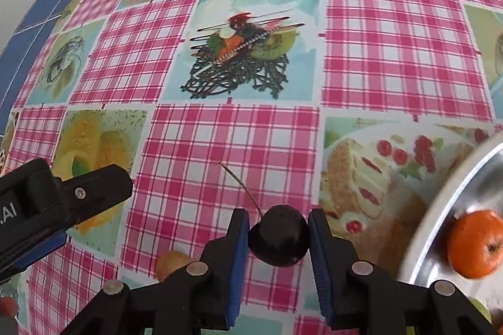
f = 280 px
**Estimate the camera's range to the long stem @ (242, 185).**
16.4 cm

**Say which is more distant from the camera: the tablecloth @ (231, 142) or the metal bowl @ (501, 160).**
The tablecloth

**Judging by the image, how wide do you think the dark cherry @ (278, 235) is?**
2.5 cm

**How far apart are the dark cherry @ (278, 235) and the long stem @ (242, 185) in real space, point to point?**
5.7 cm

